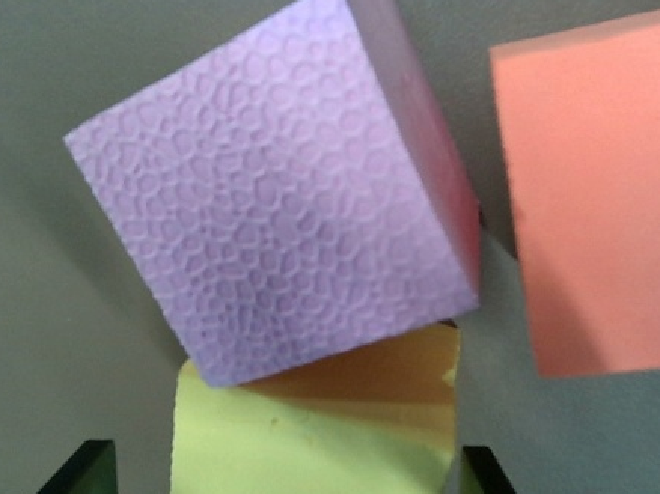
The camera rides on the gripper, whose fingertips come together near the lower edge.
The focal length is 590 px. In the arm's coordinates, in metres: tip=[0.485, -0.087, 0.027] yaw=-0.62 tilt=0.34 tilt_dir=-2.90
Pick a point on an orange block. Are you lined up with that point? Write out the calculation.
Orange block: at (654, 124)
Spot straight below the gripper: (289, 475)
Error right in the image ~ 0.071 m
Error up in the image ~ 0.101 m
Image right, in the arm's axes = (cos(yaw), sin(yaw)) = (cos(-0.62), sin(-0.62)) = (0.814, -0.581)
Image up, in the arm's axes = (-sin(yaw), cos(yaw)) = (0.581, 0.814)
Move = error right * image right + error up * image up = 0.071 * (0.814, -0.581) + 0.101 * (0.581, 0.814) = (0.116, 0.041) m
New position = tip + move = (0.485, -0.087) + (0.116, 0.041) = (0.601, -0.046) m
Distance to move = sqrt(0.116**2 + 0.041**2) = 0.123 m
Lined up (within 0.02 m)? 0.123 >= 0.02, so no
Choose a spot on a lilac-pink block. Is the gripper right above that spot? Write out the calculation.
Lilac-pink block: at (282, 189)
Spot straight below the gripper: (289, 475)
Error right in the image ~ 0.011 m
Error up in the image ~ 0.090 m
Image right, in the arm's axes = (cos(yaw), sin(yaw)) = (cos(-0.62), sin(-0.62)) = (0.814, -0.581)
Image up, in the arm's axes = (-sin(yaw), cos(yaw)) = (0.581, 0.814)
Move = error right * image right + error up * image up = 0.011 * (0.814, -0.581) + 0.090 * (0.581, 0.814) = (0.061, 0.067) m
New position = tip + move = (0.485, -0.087) + (0.061, 0.067) = (0.546, -0.020) m
Distance to move = sqrt(0.061**2 + 0.067**2) = 0.091 m
Lined up (within 0.02 m)? 0.091 >= 0.02, so no
